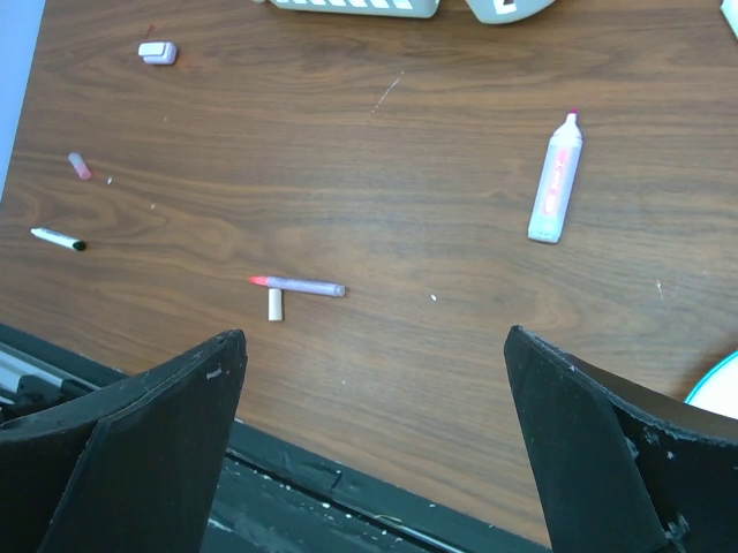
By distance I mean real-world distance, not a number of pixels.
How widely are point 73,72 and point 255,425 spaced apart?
54.2 cm

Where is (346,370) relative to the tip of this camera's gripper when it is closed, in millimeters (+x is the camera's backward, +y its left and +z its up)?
(-256, 27, -59)

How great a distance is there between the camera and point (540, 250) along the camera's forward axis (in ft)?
1.15

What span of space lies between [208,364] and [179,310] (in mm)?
410

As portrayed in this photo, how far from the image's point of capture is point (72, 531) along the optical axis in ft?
0.23

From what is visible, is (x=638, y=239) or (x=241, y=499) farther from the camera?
(x=241, y=499)

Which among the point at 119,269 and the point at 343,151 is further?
the point at 119,269

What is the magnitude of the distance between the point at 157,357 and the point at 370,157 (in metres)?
0.32

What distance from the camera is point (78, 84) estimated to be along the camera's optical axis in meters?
0.60

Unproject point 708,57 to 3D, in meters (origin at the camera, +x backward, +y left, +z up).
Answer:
(-0.318, -0.234, 0.161)

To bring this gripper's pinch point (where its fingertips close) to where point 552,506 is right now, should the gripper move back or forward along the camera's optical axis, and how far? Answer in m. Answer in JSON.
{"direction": "back", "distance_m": 0.041}

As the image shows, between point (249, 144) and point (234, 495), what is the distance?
13.90 inches

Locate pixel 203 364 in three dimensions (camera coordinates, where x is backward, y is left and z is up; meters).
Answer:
(-0.114, 0.044, -0.020)

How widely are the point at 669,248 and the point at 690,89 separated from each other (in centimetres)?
11.5

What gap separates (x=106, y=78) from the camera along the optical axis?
575mm

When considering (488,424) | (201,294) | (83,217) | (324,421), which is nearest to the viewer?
(488,424)

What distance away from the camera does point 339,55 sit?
439 millimetres

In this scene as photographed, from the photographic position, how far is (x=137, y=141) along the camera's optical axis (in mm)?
541

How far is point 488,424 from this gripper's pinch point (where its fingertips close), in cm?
24.1

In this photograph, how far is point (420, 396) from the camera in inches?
14.85

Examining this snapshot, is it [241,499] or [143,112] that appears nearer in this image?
[241,499]

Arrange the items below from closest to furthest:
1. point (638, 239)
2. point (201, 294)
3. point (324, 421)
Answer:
1. point (638, 239)
2. point (324, 421)
3. point (201, 294)

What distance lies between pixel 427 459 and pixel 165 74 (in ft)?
1.69

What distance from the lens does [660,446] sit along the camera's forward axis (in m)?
0.07

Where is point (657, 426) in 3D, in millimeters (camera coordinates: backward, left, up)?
(-71, -44, -23)

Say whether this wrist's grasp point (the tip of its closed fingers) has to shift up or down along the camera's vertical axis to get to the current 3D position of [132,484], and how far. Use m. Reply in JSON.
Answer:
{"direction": "down", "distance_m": 0.019}

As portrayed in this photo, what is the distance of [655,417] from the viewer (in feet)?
0.25
